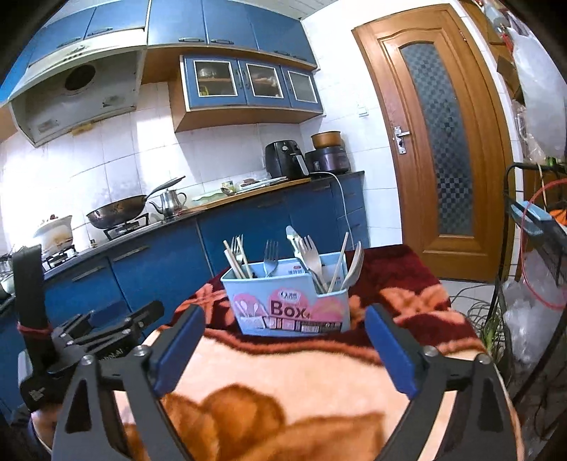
1. What is the depth value of the surface at [213, 180]? No need to be exact. Spell it out.
One hundred thirty-one centimetres.
2. Would you say the surface at [425, 134] sits under 200 centimetres away from the camera? (Y/N)
Y.
3. the camera and the surface at [252, 90] less than 70 centimetres apart? (Y/N)
N.
4. What's the distance from my viewpoint to the surface at [175, 139]? No need to be exact. Spell it out.
One hundred eleven centimetres.
5. The surface at [408, 159] is how far from the camera? No need to be exact. Spell it out.
One hundred twelve centimetres.
6. The surface at [352, 125] or the surface at [98, 224], farther from camera?
The surface at [352, 125].
